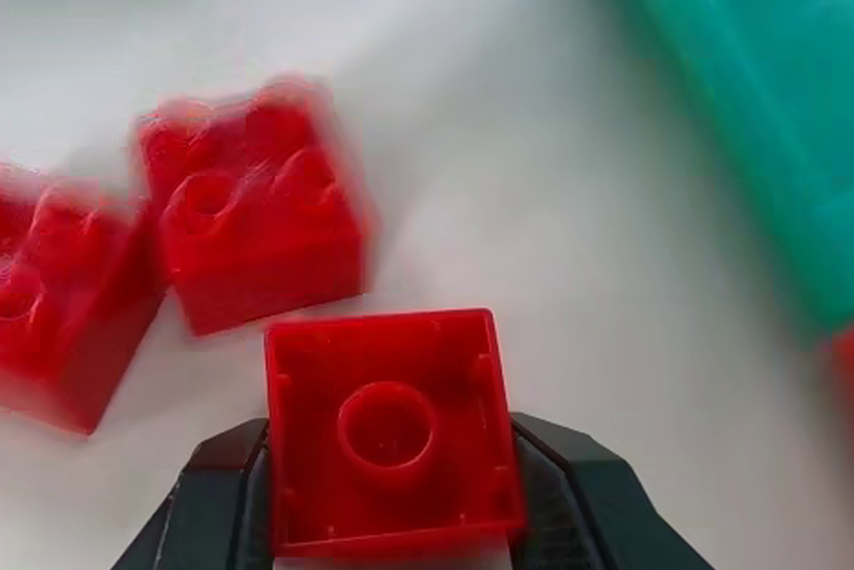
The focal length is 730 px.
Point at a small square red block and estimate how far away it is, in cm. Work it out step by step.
Pixel: (255, 206)
Opposite edges: (155, 225), (350, 188)
Size in pixels = √((350 - 155)² + (225 - 188)²) = 198 px
Actual size ≈ 2.9 cm
Distance from the camera = focal length × actual size / size in pixels = 730 × 2.9 / 198 = 10.7 cm
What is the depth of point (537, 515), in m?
0.080
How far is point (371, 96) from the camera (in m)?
0.141
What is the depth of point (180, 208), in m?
0.107
